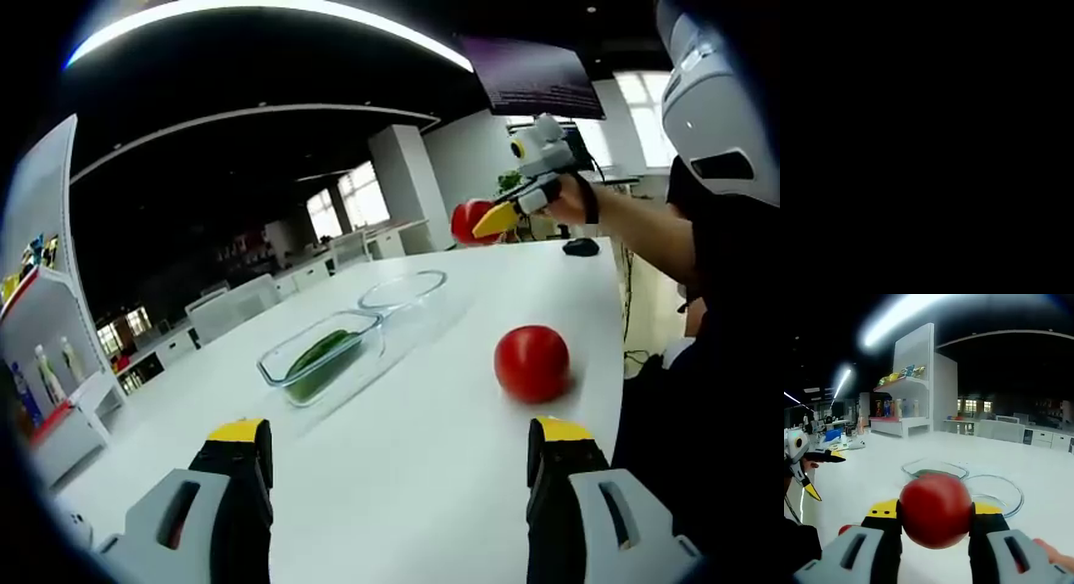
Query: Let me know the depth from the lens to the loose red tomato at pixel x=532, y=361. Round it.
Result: 0.19 metres
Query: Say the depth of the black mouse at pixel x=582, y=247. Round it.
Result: 0.49 metres
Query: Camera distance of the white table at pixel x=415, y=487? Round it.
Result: 0.17 metres
